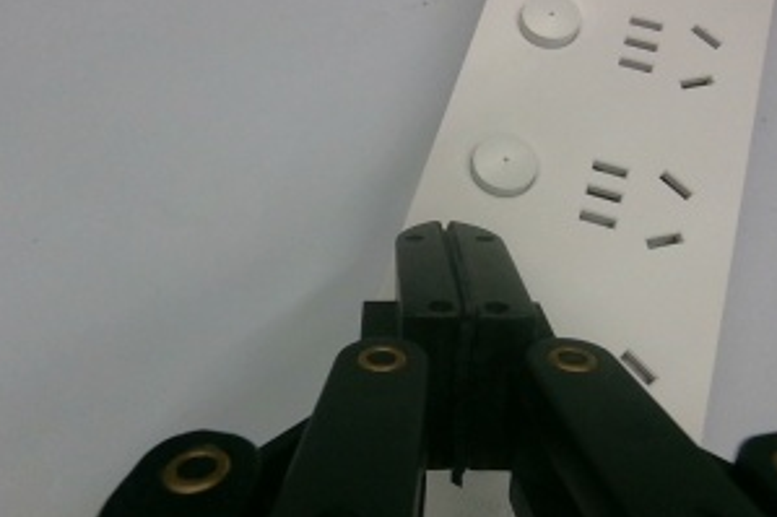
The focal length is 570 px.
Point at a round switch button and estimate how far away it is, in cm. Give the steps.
Location: (502, 164)
Endpoints: (471, 166), (539, 166)
Size in the image = 539 - 471 = 68 px
Real size ≈ 1.5 cm
Depth = focal length · real size / size in the image = 570 · 1.5 / 68 = 12.6 cm
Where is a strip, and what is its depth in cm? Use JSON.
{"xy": [611, 183], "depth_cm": 12.4}
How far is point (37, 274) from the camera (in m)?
0.152
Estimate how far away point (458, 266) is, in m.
0.095
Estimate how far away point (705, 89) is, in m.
0.131
